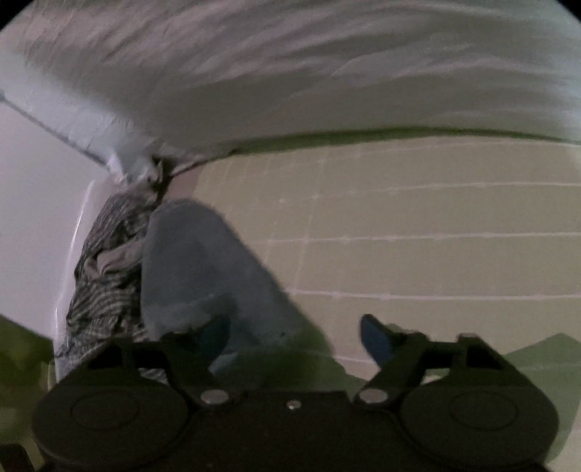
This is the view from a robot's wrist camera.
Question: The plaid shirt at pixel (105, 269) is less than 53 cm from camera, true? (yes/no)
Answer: Yes.

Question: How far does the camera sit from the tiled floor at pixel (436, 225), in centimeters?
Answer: I'd estimate 17.6 cm.

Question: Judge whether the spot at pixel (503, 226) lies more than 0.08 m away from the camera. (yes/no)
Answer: Yes.

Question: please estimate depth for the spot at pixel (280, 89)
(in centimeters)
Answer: I'd say 20.2 cm.

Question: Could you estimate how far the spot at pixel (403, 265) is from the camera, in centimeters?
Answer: Its depth is about 17.7 cm.

